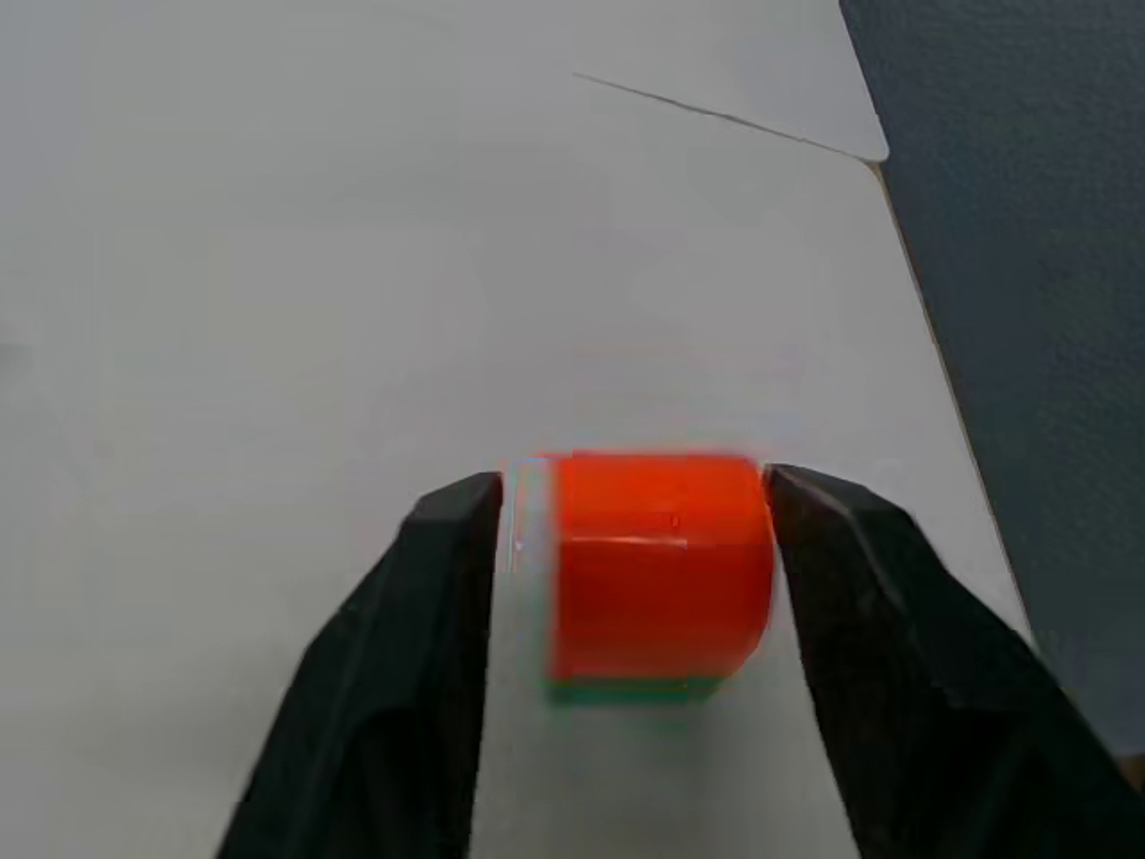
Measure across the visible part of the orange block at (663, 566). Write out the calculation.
True size ≈ 3.5 cm
Opposite edges: (663, 455), (663, 679)
Apparent size = 679 - 455 = 224 px
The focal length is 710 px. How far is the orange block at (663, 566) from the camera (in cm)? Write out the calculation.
Depth = focal length · true size / apparent size = 710 · 3.5 / 224 = 11.1 cm
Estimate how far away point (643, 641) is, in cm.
10.6
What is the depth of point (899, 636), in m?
0.063
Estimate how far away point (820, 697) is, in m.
0.080
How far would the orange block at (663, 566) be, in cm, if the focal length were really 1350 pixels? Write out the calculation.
Depth = focal length · true size / apparent size = 1350 · 3.5 / 224 = 21.1 cm
